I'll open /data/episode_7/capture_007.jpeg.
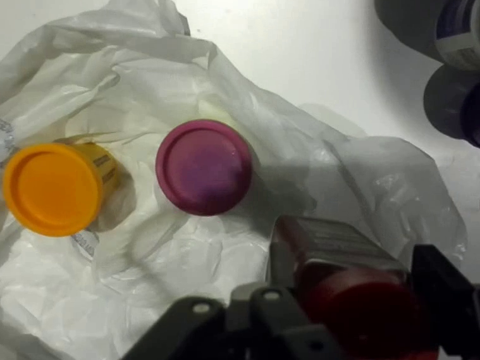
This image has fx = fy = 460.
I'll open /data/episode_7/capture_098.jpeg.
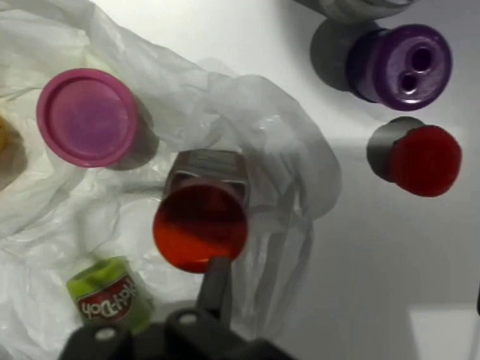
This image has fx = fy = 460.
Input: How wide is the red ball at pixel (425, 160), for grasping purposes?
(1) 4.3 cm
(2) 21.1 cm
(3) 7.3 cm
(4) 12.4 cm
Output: 1
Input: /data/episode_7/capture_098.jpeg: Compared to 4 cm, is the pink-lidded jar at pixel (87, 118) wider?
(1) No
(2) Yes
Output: 2
